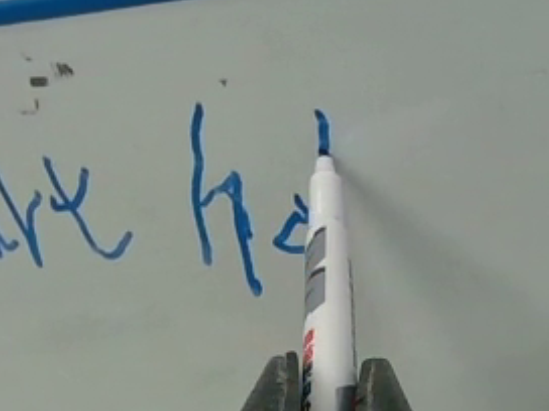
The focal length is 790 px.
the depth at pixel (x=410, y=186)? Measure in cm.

roughly 19.7 centimeters

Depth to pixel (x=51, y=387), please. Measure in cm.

roughly 29.9 centimeters

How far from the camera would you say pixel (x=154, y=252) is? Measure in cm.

roughly 24.4 centimeters

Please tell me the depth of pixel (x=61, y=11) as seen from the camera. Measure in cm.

roughly 21.4 centimeters

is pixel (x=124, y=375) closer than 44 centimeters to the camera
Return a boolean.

true

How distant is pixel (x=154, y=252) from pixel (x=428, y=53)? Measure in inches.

roughly 4.2 inches

